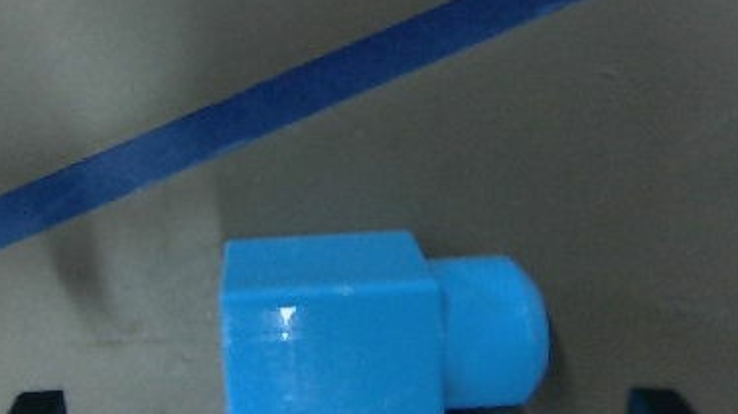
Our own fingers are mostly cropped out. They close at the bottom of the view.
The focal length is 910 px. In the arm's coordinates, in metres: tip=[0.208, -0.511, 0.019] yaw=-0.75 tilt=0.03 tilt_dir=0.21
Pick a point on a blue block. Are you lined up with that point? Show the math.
Blue block: pixel (362, 342)
Spot straight below the gripper: (352, 406)
Gap right in the image ≈ 0.001 m
Gap up in the image ≈ 0.013 m
Image right, in the arm's axes = (cos(yaw), sin(yaw)) = (cos(-0.75), sin(-0.75)) = (0.732, -0.682)
Image up, in the arm's axes = (-sin(yaw), cos(yaw)) = (0.682, 0.732)
Move = gap right × image right + gap up × image up = 0.001 × (0.732, -0.682) + 0.013 × (0.682, 0.732) = (0.010, 0.009) m
Goal = tip + move = (0.208, -0.511) + (0.010, 0.009) = (0.218, -0.502) m
Distance to move = √(0.010² + 0.009²) = 0.013 m
Lined up (within 0.02 m)? 0.013 < 0.02, so yes
